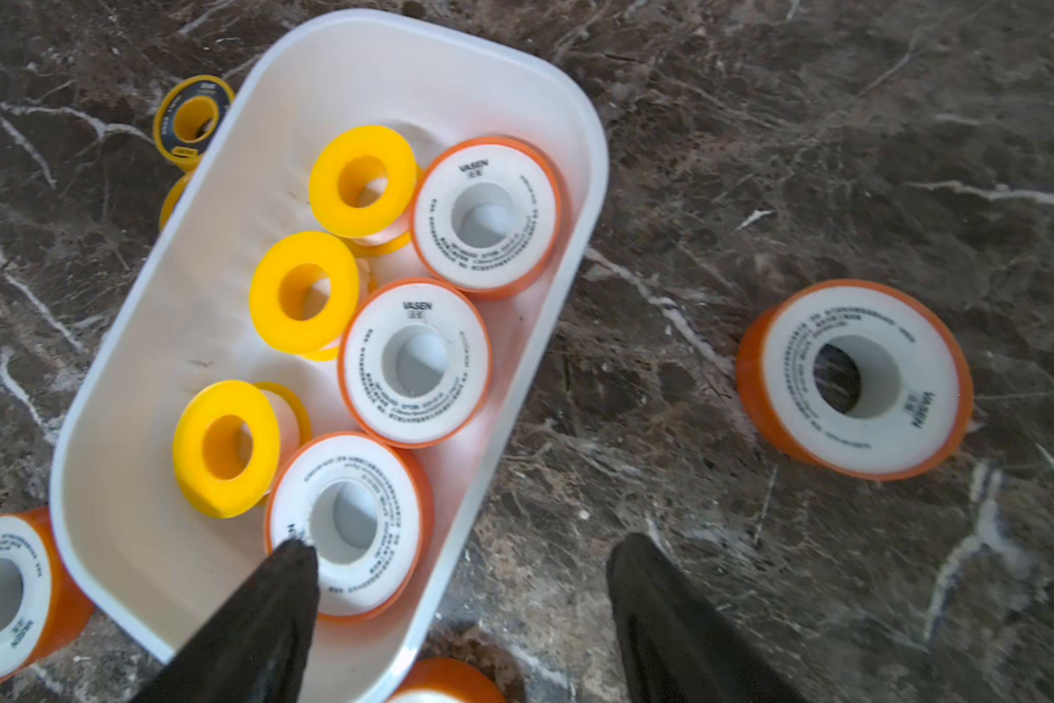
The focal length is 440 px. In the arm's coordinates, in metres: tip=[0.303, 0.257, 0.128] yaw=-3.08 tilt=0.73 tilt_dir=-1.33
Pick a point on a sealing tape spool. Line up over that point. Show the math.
Sealing tape spool: at (901, 430)
Going straight down, the gripper lands at: (503, 489)
Offset right in the picture ≈ 0.154 m
Offset up in the picture ≈ 0.027 m
Picture right, in the arm's axes = (cos(yaw), sin(yaw)) = (cos(-3.08), sin(-3.08)) = (-0.998, -0.062)
Picture up, in the arm's axes = (-sin(yaw), cos(yaw)) = (0.062, -0.998)
Move = offset right × picture right + offset up × picture up = 0.154 × (-0.998, -0.062) + 0.027 × (0.062, -0.998) = (-0.152, -0.036) m
New position = tip + move = (0.303, 0.257) + (-0.152, -0.036) = (0.151, 0.221) m
Length of the move = √((-0.152)² + (-0.036)²) = 0.156 m
Lined up before the move (within 0.02 m)? 0.156 ≥ 0.02, so no
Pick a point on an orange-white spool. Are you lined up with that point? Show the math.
Orange-white spool: at (432, 674)
Going straight down, the gripper lands at: (503, 489)
Offset right in the picture ≈ -0.029 m
Offset up in the picture ≈ -0.067 m
Picture right, in the arm's axes = (cos(yaw), sin(yaw)) = (cos(-3.08), sin(-3.08)) = (-0.998, -0.062)
Picture up, in the arm's axes = (-sin(yaw), cos(yaw)) = (0.062, -0.998)
Move = offset right × picture right + offset up × picture up = -0.029 × (-0.998, -0.062) + (-0.067) × (0.062, -0.998) = (0.025, 0.069) m
New position = tip + move = (0.303, 0.257) + (0.025, 0.069) = (0.328, 0.326) m
Length of the move = √(0.025² + 0.069²) = 0.073 m
Lined up (within 0.02 m)? 0.073 ≥ 0.02, so no
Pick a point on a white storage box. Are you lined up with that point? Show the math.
White storage box: at (358, 68)
Going straight down, the gripper lands at: (503, 489)
Offset right in the picture ≈ -0.064 m
Offset up in the picture ≈ 0.183 m
Picture right, in the arm's axes = (cos(yaw), sin(yaw)) = (cos(-3.08), sin(-3.08)) = (-0.998, -0.062)
Picture up, in the arm's axes = (-sin(yaw), cos(yaw)) = (0.062, -0.998)
Move = offset right × picture right + offset up × picture up = -0.064 × (-0.998, -0.062) + 0.183 × (0.062, -0.998) = (0.075, -0.179) m
New position = tip + move = (0.303, 0.257) + (0.075, -0.179) = (0.378, 0.078) m
Length of the move = √(0.075² + (-0.179)²) = 0.194 m
Lined up (within 0.02 m)? 0.194 ≥ 0.02, so no
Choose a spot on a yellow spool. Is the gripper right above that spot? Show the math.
Yellow spool: at (367, 155)
Going straight down, the gripper lands at: (503, 489)
Offset right in the picture ≈ -0.064 m
Offset up in the picture ≈ 0.151 m
Picture right, in the arm's axes = (cos(yaw), sin(yaw)) = (cos(-3.08), sin(-3.08)) = (-0.998, -0.062)
Picture up, in the arm's axes = (-sin(yaw), cos(yaw)) = (0.062, -0.998)
Move = offset right × picture right + offset up × picture up = -0.064 × (-0.998, -0.062) + 0.151 × (0.062, -0.998) = (0.073, -0.147) m
New position = tip + move = (0.303, 0.257) + (0.073, -0.147) = (0.376, 0.110) m
Length of the move = √(0.073² + (-0.147)²) = 0.164 m
Lined up (within 0.02 m)? 0.164 ≥ 0.02, so no
